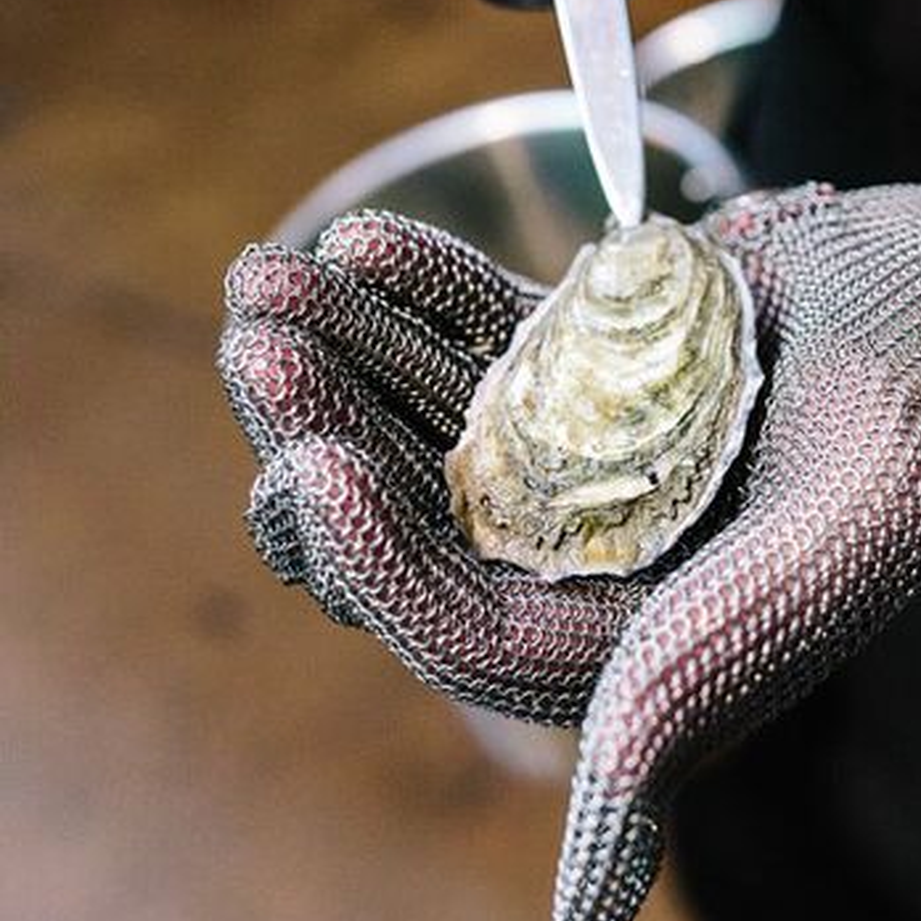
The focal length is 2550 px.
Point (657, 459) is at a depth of five hundred eighty-five millimetres.
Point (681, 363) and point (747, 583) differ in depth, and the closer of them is point (747, 583).
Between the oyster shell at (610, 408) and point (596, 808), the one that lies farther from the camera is the oyster shell at (610, 408).
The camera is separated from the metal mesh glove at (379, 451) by five hundred forty-two millimetres.
